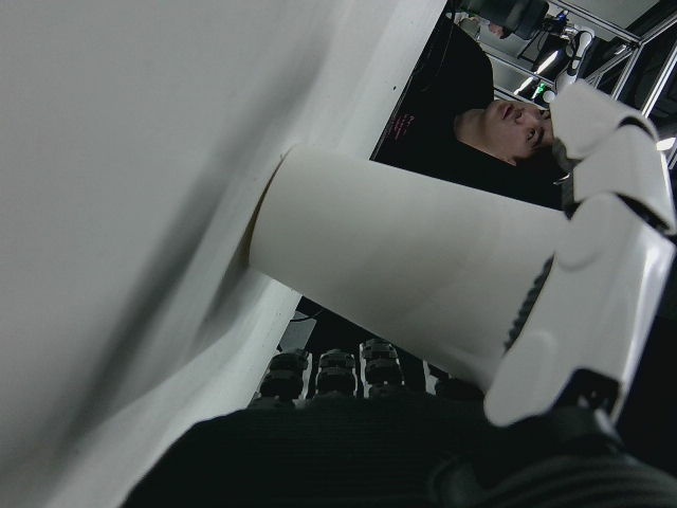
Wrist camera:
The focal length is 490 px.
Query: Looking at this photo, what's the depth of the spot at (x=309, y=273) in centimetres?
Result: About 16.8 cm.
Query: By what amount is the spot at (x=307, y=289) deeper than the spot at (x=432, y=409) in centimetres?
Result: About 8.4 cm.
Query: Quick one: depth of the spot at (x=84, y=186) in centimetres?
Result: About 7.2 cm.
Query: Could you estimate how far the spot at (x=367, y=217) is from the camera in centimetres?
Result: About 15.3 cm.
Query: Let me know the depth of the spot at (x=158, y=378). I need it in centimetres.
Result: About 15.6 cm.
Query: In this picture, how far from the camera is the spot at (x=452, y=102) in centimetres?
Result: About 133.6 cm.
